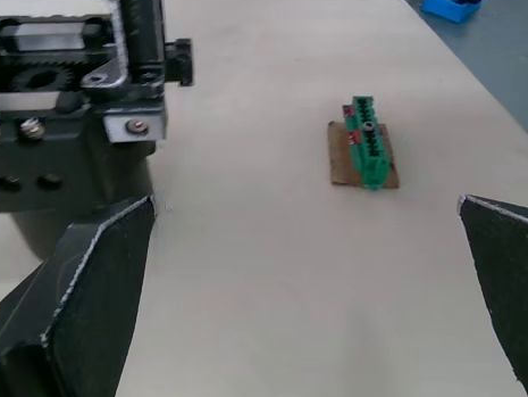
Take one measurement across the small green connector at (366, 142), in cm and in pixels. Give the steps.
Real size ≈ 1.4 cm
Edges: (350, 147), (382, 139)
Size in the image = √((382 − 350)² + (147 − 139)²) = 33 px
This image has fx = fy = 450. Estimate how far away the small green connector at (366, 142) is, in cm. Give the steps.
Depth = focal length × real size ÷ size in the image = 450 × 1.4 ÷ 33 = 19.1 cm
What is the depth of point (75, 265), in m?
0.066
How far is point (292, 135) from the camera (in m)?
0.209
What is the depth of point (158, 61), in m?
0.120
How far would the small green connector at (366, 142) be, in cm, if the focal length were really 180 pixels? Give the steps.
Depth = focal length × real size ÷ size in the image = 180 × 1.4 ÷ 33 = 7.6 cm
